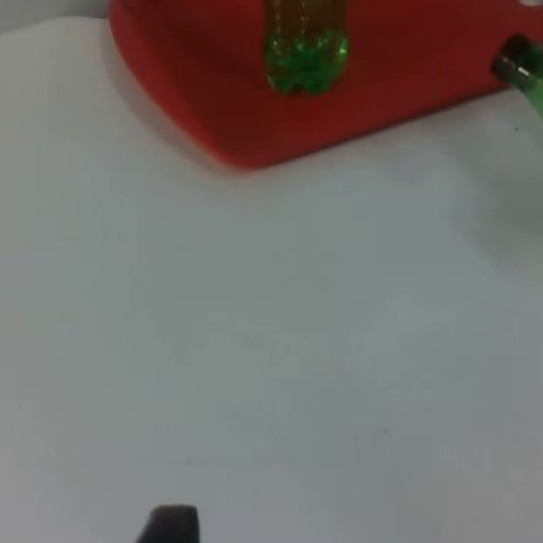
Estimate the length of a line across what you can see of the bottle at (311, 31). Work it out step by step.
Actual size ~ 5.7 cm
Edges: (266, 31), (346, 31)
Apparent size = 346 - 266 = 80 px
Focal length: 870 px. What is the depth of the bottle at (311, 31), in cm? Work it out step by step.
Depth = focal length * actual size / apparent size = 870 * 5.7 / 80 = 62.0 cm
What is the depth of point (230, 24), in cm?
71.3
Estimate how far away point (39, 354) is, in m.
0.510
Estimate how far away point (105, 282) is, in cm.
54.4
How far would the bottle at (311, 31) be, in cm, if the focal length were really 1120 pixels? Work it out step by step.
Depth = focal length * actual size / apparent size = 1120 * 5.7 / 80 = 79.8 cm
